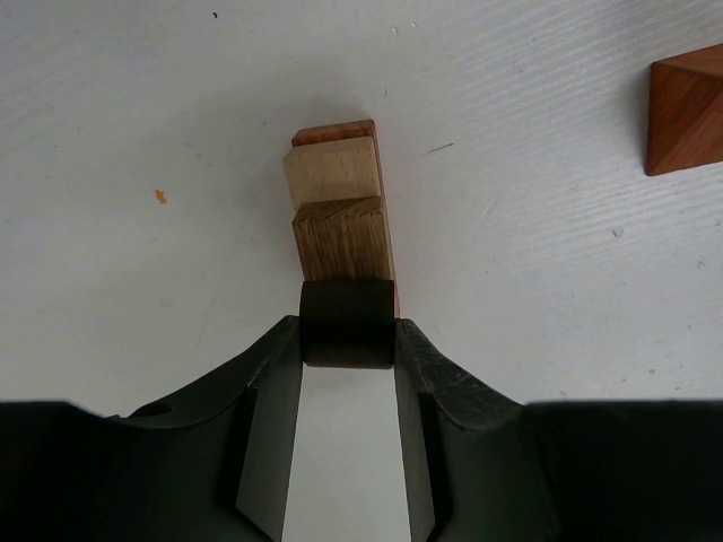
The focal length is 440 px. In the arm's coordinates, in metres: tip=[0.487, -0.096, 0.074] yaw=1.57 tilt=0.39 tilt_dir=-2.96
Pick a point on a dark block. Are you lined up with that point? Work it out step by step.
Dark block: pixel (347, 323)
Spot straight below the gripper: (347, 325)
Offset right in the picture ≈ 0.000 m
Offset up in the picture ≈ 0.006 m
Picture right, in the arm's axes = (cos(yaw), sin(yaw)) = (cos(1.57), sin(1.57)) = (0.001, 1.000)
Picture up, in the arm's axes = (-sin(yaw), cos(yaw)) = (-1.000, 0.001)
Move = offset right * picture right + offset up * picture up = 0.000 * (0.001, 1.000) + 0.006 * (-1.000, 0.001) = (-0.006, 0.000) m
Goal = tip + move = (0.487, -0.096) + (-0.006, 0.000) = (0.481, -0.096) m
Length of the move = sqrt((-0.006)^2 + 0.000^2) = 0.006 m
Lined up (within 0.02 m)? 0.006 < 0.02, so yes
